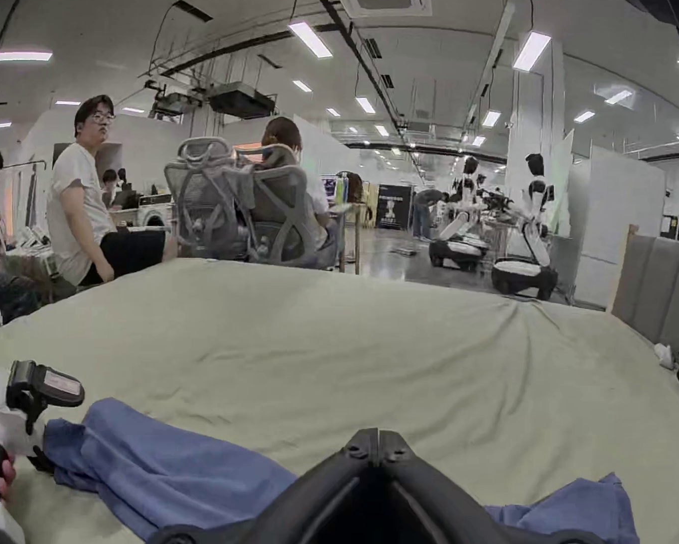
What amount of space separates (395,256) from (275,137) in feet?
10.88

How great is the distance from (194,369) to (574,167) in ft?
13.35

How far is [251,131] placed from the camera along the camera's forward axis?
22.420ft

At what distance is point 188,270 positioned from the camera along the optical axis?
1072 mm

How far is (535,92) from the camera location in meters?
4.23

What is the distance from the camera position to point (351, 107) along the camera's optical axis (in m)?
7.17

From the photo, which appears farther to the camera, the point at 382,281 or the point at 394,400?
the point at 382,281

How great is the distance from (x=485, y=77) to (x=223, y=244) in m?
6.66

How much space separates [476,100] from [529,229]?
17.610ft

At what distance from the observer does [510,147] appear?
4.79 metres

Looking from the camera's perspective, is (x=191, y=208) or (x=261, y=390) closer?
(x=261, y=390)

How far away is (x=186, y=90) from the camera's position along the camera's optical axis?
222.51 inches

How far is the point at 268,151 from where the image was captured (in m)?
1.24

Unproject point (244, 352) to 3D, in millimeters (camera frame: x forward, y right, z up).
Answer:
(498, -179, -143)

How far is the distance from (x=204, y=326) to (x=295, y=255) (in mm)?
997

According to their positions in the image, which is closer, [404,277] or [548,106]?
[404,277]

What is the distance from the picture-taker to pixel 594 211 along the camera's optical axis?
2101mm

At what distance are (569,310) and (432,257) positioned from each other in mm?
2969

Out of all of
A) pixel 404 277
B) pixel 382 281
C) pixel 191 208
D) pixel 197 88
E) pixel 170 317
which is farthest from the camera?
pixel 197 88

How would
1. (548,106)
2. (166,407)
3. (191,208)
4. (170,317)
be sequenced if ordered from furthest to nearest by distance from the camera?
(548,106), (191,208), (170,317), (166,407)

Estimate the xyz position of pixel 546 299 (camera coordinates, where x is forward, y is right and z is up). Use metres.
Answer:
(2.410, 2.116, -0.230)

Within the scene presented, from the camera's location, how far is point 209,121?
655.9 cm

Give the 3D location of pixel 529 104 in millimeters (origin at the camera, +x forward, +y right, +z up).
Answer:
(4369, 3679, 3614)
